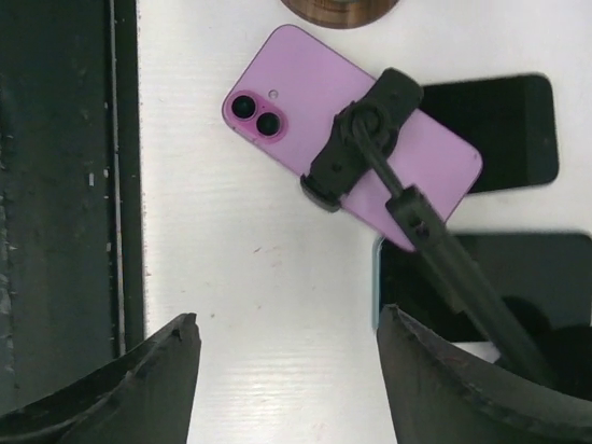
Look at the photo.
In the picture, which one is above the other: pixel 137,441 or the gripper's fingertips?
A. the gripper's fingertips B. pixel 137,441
A
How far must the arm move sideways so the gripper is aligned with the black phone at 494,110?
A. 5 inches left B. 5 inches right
B
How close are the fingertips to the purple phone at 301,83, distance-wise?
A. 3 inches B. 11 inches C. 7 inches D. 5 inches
C
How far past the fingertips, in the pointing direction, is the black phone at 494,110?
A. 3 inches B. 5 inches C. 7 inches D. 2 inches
C
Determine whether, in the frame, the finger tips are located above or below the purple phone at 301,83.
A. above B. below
B
